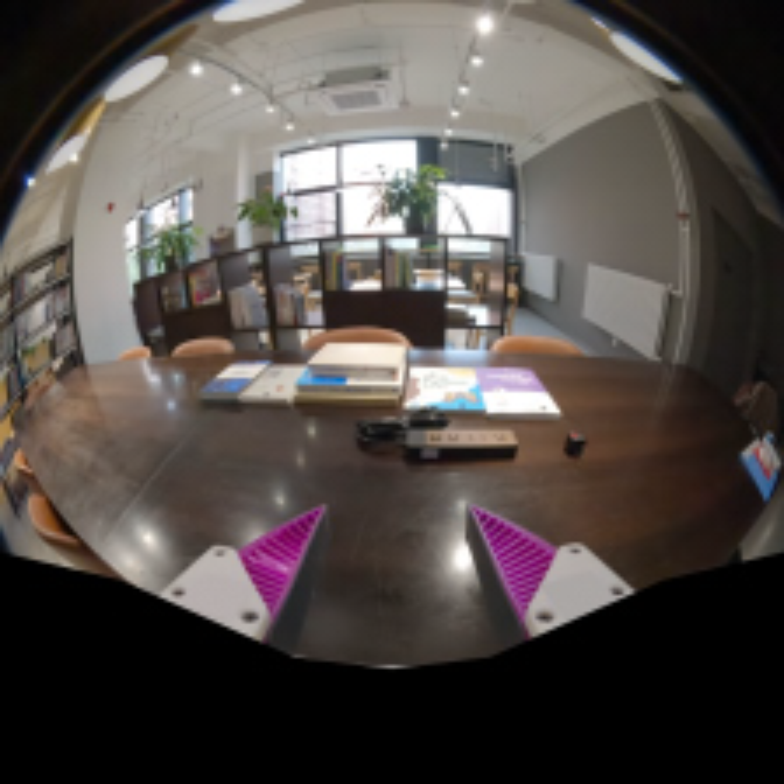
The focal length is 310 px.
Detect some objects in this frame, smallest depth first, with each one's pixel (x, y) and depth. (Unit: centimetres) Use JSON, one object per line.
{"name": "small black cube", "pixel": [575, 442], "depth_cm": 53.4}
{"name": "power strip", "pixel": [421, 446], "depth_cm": 55.6}
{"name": "purple and white book", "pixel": [512, 393], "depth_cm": 75.1}
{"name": "blue and white book", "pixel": [309, 383], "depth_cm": 76.0}
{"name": "thick white book", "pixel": [379, 362], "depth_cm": 76.4}
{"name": "thick white book", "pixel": [278, 386], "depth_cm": 82.3}
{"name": "blue and white book", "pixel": [232, 379], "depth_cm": 85.7}
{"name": "orange chair", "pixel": [509, 344], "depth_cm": 111.3}
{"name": "orange chair", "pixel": [362, 334], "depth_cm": 119.3}
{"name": "orange chair", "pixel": [215, 344], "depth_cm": 125.5}
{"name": "green potted plant", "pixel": [411, 197], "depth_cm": 160.7}
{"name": "green potted plant", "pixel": [169, 246], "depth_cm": 178.3}
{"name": "green potted plant", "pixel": [267, 211], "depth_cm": 181.5}
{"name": "white radiator", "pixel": [624, 306], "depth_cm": 234.1}
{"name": "white radiator", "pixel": [537, 271], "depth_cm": 449.6}

